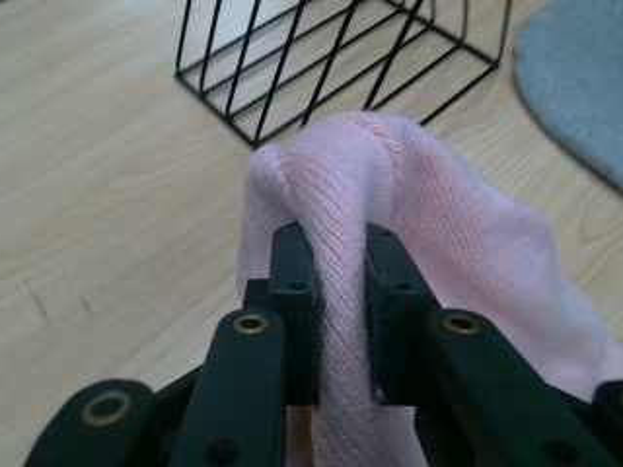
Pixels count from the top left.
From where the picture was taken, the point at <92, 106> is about 0.298m away.
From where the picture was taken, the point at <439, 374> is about 0.066m away.
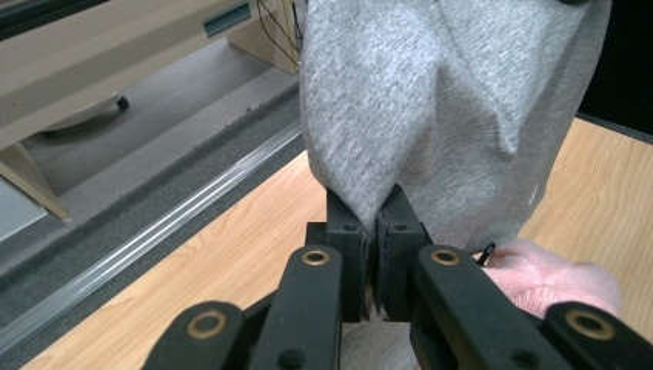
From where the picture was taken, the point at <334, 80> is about 0.090m away.
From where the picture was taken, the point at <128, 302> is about 0.362m away.
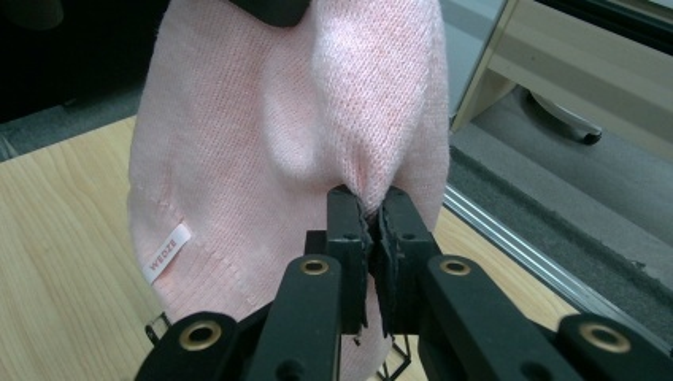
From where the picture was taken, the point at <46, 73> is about 1.203m away.
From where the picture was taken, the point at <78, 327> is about 0.324m away.
